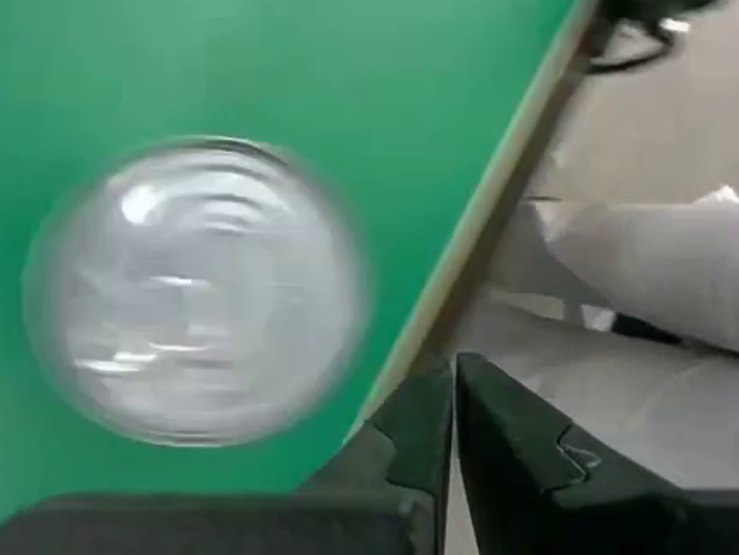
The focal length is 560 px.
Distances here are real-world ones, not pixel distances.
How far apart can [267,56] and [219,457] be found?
136mm

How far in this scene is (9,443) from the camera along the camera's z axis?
0.163 metres

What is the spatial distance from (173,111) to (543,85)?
6.23 inches

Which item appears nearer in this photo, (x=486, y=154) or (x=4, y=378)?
(x=4, y=378)

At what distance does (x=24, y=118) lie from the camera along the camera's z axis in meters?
0.155

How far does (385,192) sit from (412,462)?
0.159 metres

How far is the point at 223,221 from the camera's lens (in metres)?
0.150

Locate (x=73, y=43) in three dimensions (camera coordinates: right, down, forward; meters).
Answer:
(-0.081, -0.064, 0.157)

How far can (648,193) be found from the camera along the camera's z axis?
61.35 inches

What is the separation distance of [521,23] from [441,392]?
0.201 meters

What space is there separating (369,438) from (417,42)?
178mm

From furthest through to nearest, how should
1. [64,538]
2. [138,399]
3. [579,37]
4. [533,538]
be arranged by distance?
1. [579,37]
2. [138,399]
3. [533,538]
4. [64,538]

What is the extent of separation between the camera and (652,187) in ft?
5.120

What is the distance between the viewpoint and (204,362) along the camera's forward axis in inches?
5.91

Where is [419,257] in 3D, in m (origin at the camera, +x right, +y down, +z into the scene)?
(0.020, -0.008, 0.224)

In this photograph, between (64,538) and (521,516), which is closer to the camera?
(64,538)

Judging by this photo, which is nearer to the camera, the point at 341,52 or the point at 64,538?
the point at 64,538

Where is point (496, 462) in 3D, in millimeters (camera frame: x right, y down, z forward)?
(17, 25, 74)

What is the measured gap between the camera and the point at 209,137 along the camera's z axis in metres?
0.179

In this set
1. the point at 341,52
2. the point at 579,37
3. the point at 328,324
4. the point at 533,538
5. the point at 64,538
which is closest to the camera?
the point at 64,538

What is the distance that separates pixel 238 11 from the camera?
0.177 metres

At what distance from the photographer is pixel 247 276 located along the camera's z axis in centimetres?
15.4

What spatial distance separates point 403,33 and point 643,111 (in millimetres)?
1520
